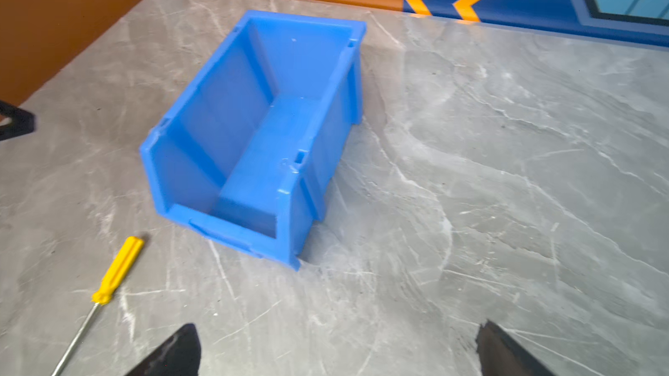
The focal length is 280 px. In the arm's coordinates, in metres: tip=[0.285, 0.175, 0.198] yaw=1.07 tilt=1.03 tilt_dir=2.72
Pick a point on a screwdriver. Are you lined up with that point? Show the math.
Screwdriver: at (124, 260)
Where the gripper would land if it went straight down: (363, 351)
Offset right in the image: about -0.262 m
Offset up in the image: about 0.086 m
Image right, in the arm's axes = (cos(yaw), sin(yaw)) = (cos(1.07), sin(1.07)) = (0.480, 0.877)
Image up, in the arm's axes = (-sin(yaw), cos(yaw)) = (-0.877, 0.480)
Move = offset right * image right + offset up * image up = -0.262 * (0.480, 0.877) + 0.086 * (-0.877, 0.480) = (-0.201, -0.188) m
Goal = tip + move = (0.285, 0.175) + (-0.201, -0.188) = (0.084, -0.013) m
Length of the move = sqrt((-0.201)^2 + (-0.188)^2) = 0.275 m
Lined up (within 0.02 m)? 0.275 >= 0.02, so no
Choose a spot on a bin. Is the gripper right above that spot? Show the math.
Bin: at (240, 153)
Where the gripper would land if it went straight down: (363, 351)
Offset right in the image: about -0.151 m
Offset up in the image: about 0.216 m
Image right, in the arm's axes = (cos(yaw), sin(yaw)) = (cos(1.07), sin(1.07)) = (0.480, 0.877)
Image up, in the arm's axes = (-sin(yaw), cos(yaw)) = (-0.877, 0.480)
Move = offset right * image right + offset up * image up = -0.151 * (0.480, 0.877) + 0.216 * (-0.877, 0.480) = (-0.262, -0.029) m
Goal = tip + move = (0.285, 0.175) + (-0.262, -0.029) = (0.023, 0.146) m
Length of the move = sqrt((-0.262)^2 + (-0.029)^2) = 0.264 m
Lined up (within 0.02 m)? 0.264 >= 0.02, so no
